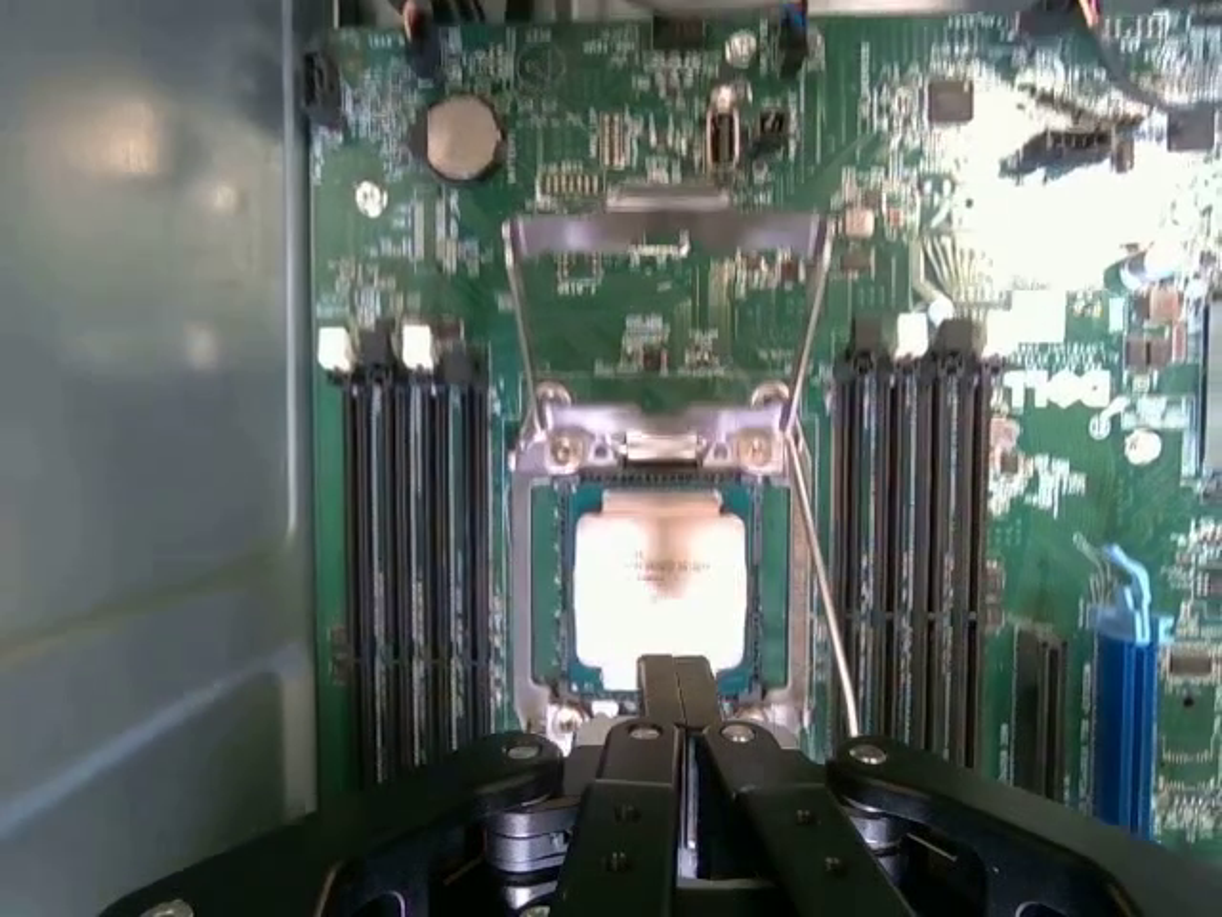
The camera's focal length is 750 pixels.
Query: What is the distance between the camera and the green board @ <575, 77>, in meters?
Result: 0.188 meters.
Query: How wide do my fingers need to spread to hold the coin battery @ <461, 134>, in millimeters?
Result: 20 millimeters.
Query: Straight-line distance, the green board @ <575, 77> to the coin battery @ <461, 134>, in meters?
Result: 0.032 meters.
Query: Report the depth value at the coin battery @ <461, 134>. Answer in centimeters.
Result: 18.6 centimeters.
